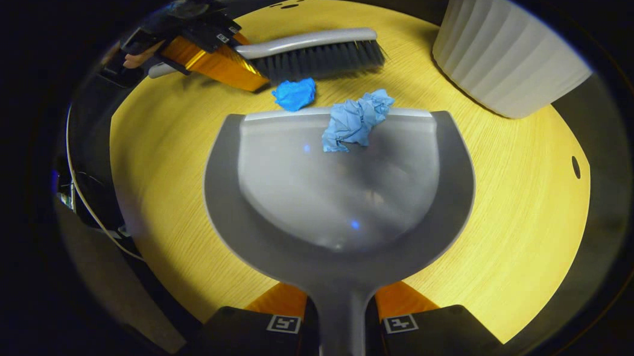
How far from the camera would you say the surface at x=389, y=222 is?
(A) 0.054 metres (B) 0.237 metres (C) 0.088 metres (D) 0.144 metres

D

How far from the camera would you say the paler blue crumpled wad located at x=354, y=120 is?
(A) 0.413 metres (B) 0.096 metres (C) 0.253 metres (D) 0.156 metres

D

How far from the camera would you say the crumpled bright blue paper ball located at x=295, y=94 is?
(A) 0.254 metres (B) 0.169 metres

B

